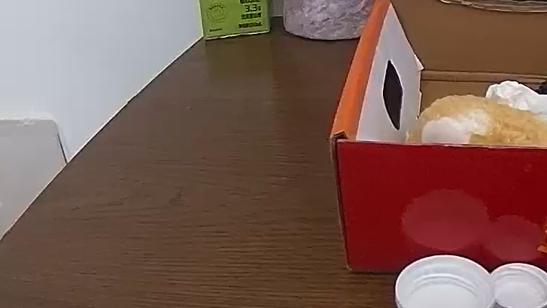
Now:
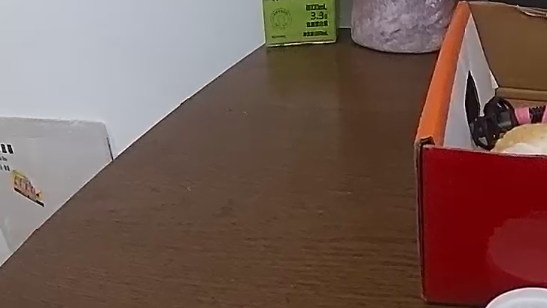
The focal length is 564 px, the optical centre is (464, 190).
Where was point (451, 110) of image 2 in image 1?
[365, 103]
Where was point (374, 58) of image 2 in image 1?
[305, 46]
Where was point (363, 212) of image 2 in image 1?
[297, 195]
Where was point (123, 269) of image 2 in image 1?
[90, 261]
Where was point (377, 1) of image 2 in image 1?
out of view
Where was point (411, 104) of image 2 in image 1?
[339, 90]
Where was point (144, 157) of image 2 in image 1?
[98, 156]
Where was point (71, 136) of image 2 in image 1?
[23, 135]
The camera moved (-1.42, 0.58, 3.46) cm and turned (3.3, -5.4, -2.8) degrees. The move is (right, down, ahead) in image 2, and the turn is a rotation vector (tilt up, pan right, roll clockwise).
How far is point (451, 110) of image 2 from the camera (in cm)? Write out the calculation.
Same point in image 1: (365, 103)
Lens distortion: small
Corrected for the turn = (365, 103) rotated by (-3.3, 5.4, 2.8) degrees = (423, 133)
Parallax in x = 423 - 451 = -28 px
Pixels from centre = 423 - 464 = -41 px
Depth = (focal length * move right - pixels from centre * move ahead) / parallax = (564 * (-1.42) - (-41) * 3.46) / (-28) = (-800.88 - (-141.86)) / (-28) = -659.02 / (-28) = 23.5 cm
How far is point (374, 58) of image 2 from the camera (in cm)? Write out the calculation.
Same point in image 1: (305, 46)
Lens distortion: too large to triangulate
Depth by eye: about 49.1 cm
